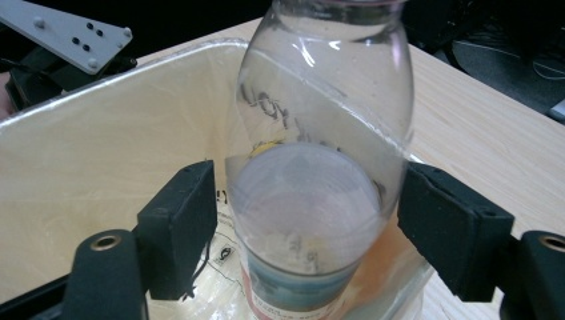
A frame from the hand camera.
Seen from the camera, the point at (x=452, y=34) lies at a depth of 1.589 meters.
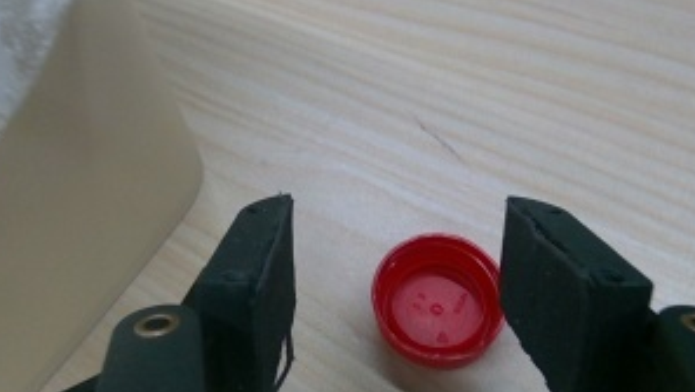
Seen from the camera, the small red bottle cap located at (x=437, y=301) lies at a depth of 0.133 meters.
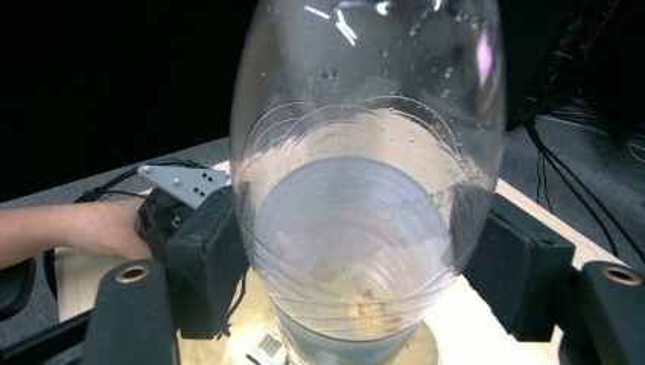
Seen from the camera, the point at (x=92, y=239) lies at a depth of 0.332 meters.
